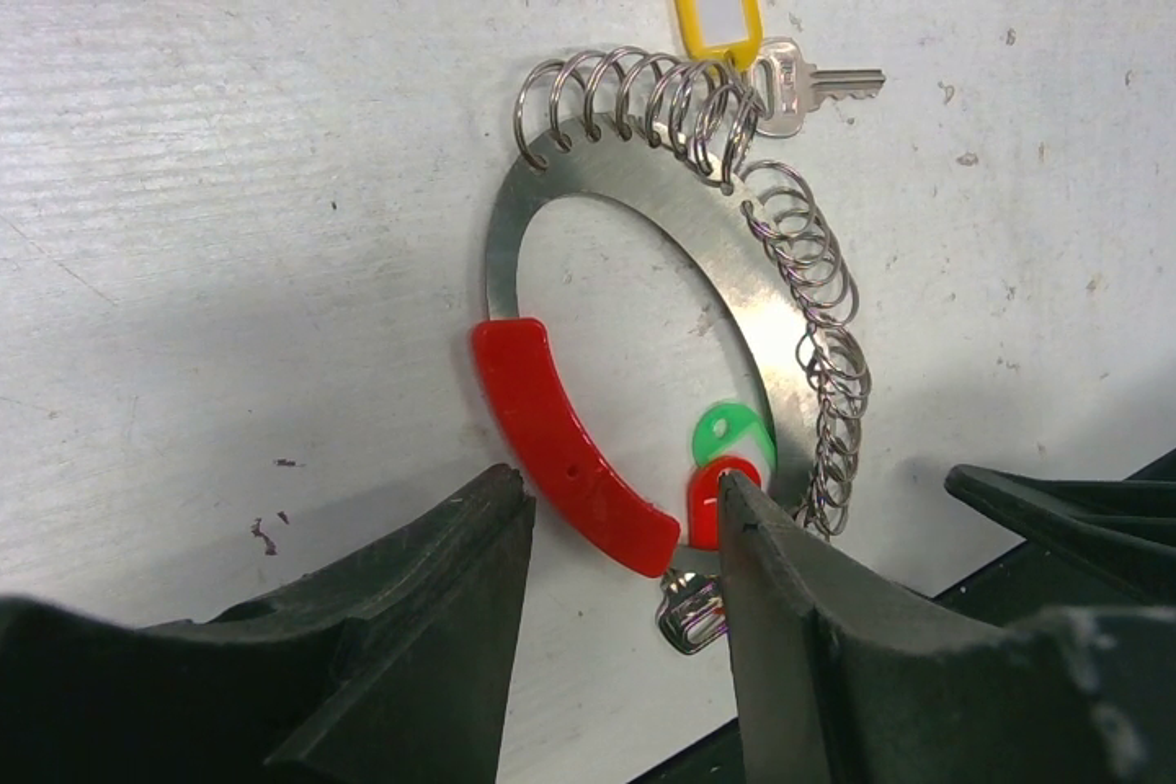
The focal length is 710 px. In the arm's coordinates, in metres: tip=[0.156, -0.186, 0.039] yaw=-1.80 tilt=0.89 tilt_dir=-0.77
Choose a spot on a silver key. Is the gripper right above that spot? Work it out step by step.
Silver key: at (792, 82)
Where the gripper would land: (566, 456)
Gap right in the image ≈ 0.070 m
Gap up in the image ≈ 0.096 m
Image right, in the arm's axes = (cos(yaw), sin(yaw)) = (cos(-1.80), sin(-1.80)) = (-0.227, -0.974)
Image up, in the arm's axes = (-sin(yaw), cos(yaw)) = (0.974, -0.227)
Move = gap right * image right + gap up * image up = 0.070 * (-0.227, -0.974) + 0.096 * (0.974, -0.227) = (0.078, -0.090) m
New position = tip + move = (0.156, -0.186) + (0.078, -0.090) = (0.234, -0.276) m
Distance to move = sqrt(0.078^2 + (-0.090)^2) = 0.119 m
Lined up (within 0.02 m)? 0.119 >= 0.02, so no
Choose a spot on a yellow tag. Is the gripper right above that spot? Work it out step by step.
Yellow tag: at (735, 33)
Where the gripper would land: (566, 456)
Gap right in the image ≈ 0.050 m
Gap up in the image ≈ 0.105 m
Image right, in the arm's axes = (cos(yaw), sin(yaw)) = (cos(-1.80), sin(-1.80)) = (-0.227, -0.974)
Image up, in the arm's axes = (-sin(yaw), cos(yaw)) = (0.974, -0.227)
Move = gap right * image right + gap up * image up = 0.050 * (-0.227, -0.974) + 0.105 * (0.974, -0.227) = (0.091, -0.073) m
New position = tip + move = (0.156, -0.186) + (0.091, -0.073) = (0.247, -0.259) m
Distance to move = sqrt(0.091^2 + (-0.073)^2) = 0.117 m
Lined up (within 0.02 m)? 0.117 >= 0.02, so no
